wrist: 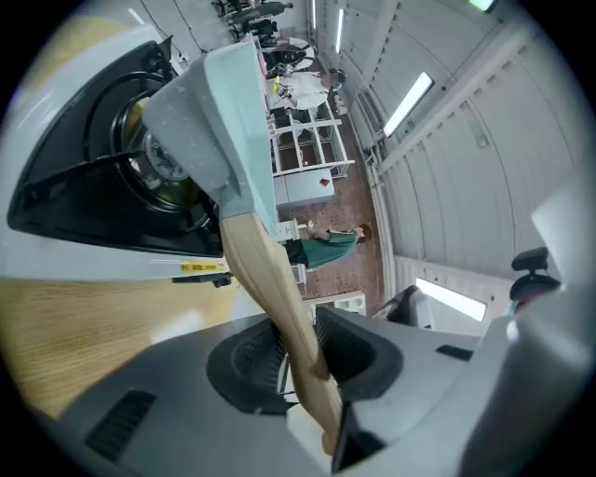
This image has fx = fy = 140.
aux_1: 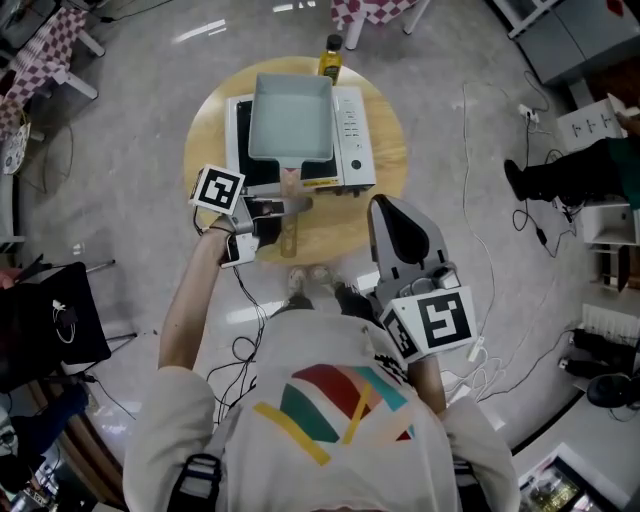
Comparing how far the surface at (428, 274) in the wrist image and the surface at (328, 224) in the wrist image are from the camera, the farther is the surface at (328, 224) in the wrist image.
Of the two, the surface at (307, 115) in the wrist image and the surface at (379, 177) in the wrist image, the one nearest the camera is the surface at (307, 115) in the wrist image.
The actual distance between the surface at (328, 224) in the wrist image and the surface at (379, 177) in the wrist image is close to 169 centimetres.
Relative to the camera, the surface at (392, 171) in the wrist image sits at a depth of 239 centimetres.
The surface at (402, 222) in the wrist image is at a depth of 244 centimetres.
